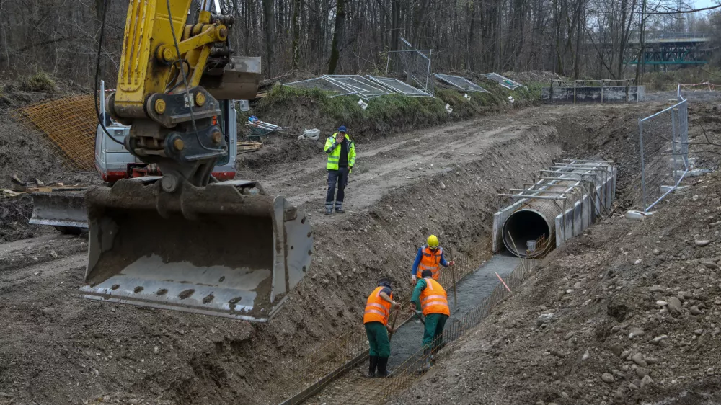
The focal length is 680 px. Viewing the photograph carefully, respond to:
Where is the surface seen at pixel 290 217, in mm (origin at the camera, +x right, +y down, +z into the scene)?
(-583, 130, 5707)

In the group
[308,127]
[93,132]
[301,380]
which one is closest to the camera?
[301,380]

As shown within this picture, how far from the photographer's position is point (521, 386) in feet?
22.7

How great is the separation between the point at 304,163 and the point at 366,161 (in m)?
1.72

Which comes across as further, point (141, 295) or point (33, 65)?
point (33, 65)

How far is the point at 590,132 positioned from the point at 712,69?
26.5 meters

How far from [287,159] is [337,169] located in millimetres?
6503

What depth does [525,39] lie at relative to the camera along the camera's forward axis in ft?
174

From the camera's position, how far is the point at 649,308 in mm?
7039

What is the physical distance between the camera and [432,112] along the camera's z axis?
26.7 meters

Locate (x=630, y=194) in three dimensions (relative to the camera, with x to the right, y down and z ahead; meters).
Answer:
(6.97, -0.21, 17.58)

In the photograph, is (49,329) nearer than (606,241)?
Yes

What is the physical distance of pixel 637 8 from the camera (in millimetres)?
52312

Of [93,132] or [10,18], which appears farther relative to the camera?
[10,18]

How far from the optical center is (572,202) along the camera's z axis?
53.4 feet

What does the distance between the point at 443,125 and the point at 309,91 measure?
272 inches

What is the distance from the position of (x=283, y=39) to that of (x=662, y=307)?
26.5m

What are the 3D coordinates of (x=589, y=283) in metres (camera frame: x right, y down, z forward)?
(3.09, 1.09, 9.18)

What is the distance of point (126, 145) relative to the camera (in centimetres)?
600

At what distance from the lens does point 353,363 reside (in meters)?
10.5

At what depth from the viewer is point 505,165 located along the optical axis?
2095cm

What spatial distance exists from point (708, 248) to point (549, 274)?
3.23m

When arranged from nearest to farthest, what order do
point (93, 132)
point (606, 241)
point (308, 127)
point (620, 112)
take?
1. point (606, 241)
2. point (93, 132)
3. point (308, 127)
4. point (620, 112)
